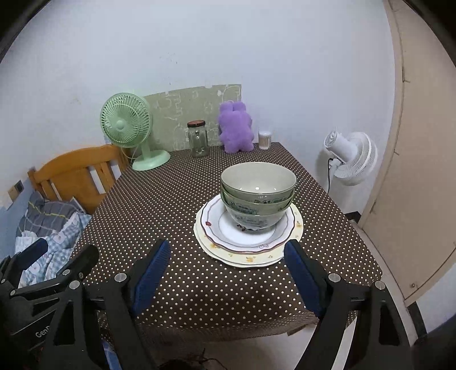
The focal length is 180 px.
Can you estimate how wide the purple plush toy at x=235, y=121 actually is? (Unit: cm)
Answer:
12.3 cm
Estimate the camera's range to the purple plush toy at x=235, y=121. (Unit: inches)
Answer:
25.5 in
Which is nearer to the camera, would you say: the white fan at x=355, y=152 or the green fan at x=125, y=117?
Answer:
the green fan
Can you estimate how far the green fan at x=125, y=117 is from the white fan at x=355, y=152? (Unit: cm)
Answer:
95.0 cm
